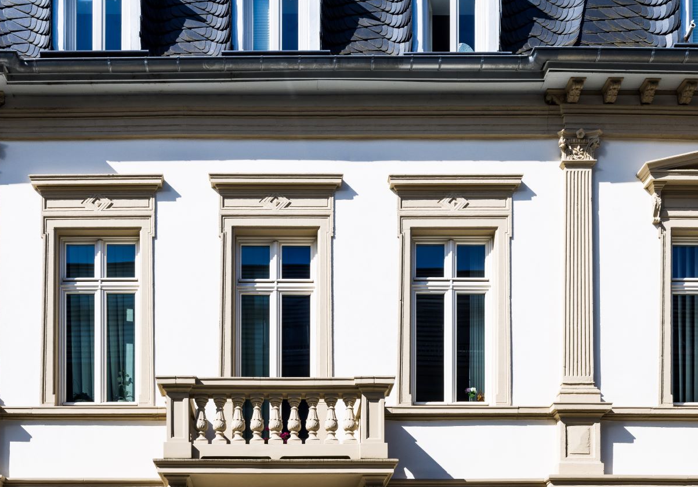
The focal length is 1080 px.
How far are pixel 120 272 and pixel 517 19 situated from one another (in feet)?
17.6

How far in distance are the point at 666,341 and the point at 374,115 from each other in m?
4.00

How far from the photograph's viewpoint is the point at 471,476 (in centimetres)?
1148

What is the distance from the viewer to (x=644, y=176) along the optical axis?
12.0 m

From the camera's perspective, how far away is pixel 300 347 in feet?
38.9

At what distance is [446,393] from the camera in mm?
11827

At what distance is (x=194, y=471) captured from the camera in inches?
412

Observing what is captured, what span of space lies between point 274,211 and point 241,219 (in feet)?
1.21

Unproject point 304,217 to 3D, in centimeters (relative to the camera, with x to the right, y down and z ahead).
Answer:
(-49, -28, 1186)

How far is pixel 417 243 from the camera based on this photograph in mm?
12096

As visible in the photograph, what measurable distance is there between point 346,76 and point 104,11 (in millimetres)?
2891

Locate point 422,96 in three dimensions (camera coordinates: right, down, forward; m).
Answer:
(0.80, -1.60, 12.05)

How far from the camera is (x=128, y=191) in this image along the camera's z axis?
11791 mm

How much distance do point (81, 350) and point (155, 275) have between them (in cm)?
117

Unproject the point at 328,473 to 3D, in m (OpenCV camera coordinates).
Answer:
(-0.21, 2.28, 10.58)

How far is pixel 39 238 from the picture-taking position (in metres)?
11.7

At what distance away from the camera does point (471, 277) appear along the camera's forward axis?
1210 centimetres

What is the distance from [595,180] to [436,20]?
2.57 metres
